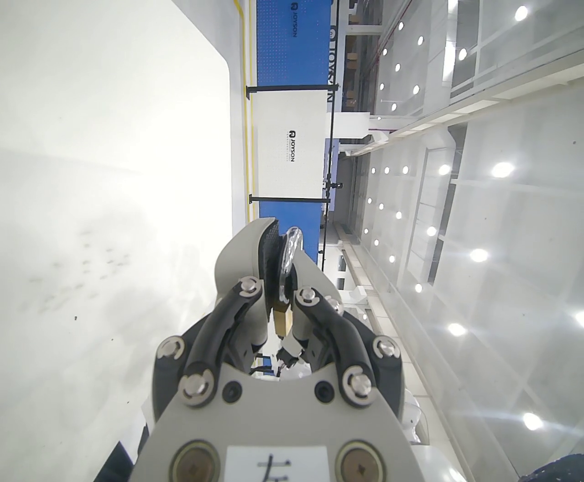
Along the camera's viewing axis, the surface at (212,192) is 0.53 metres out.
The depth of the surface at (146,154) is 0.30 metres.
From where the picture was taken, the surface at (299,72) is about 2.72 metres away.
